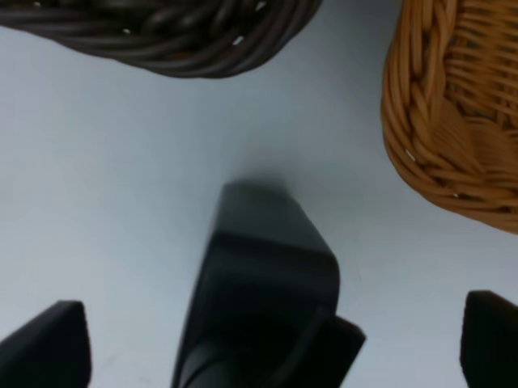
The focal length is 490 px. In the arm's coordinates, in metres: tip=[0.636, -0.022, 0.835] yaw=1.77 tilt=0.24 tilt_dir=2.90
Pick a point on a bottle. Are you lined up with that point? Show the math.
Bottle: at (259, 276)
Where the gripper would land: (277, 321)
Offset right in the picture: about -0.004 m
Offset up in the picture: about 0.011 m
Picture right, in the arm's axes = (cos(yaw), sin(yaw)) = (cos(1.77), sin(1.77)) = (-0.198, 0.980)
Picture up, in the arm's axes = (-sin(yaw), cos(yaw)) = (-0.980, -0.198)
Move = offset right * picture right + offset up * picture up = -0.004 * (-0.198, 0.980) + 0.011 * (-0.980, -0.198) = (-0.010, -0.006) m
New position = tip + move = (0.636, -0.022) + (-0.010, -0.006) = (0.626, -0.028) m
Length of the move = sqrt((-0.010)^2 + (-0.006)^2) = 0.012 m
Lined up (within 0.02 m)? 0.012 < 0.02, so yes
